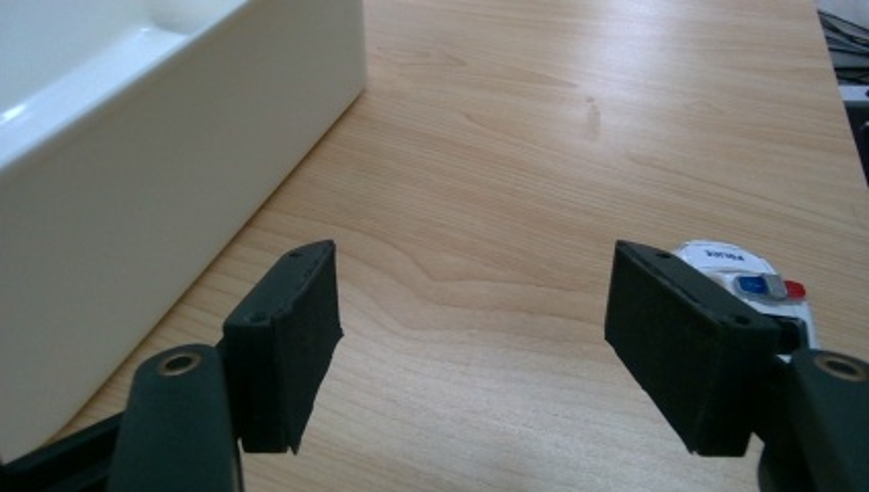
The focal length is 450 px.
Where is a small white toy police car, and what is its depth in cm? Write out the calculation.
Location: (747, 263)
Endpoints: (706, 240), (816, 338)
Span in pixels = √((816 − 706)² + (338 − 240)²) = 147 px
Actual span ≈ 5.2 cm
Depth = focal length × actual span / span in pixels = 450 × 5.2 / 147 = 15.9 cm
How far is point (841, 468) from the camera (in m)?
0.048
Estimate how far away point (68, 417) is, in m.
0.152
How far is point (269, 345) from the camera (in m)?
0.067
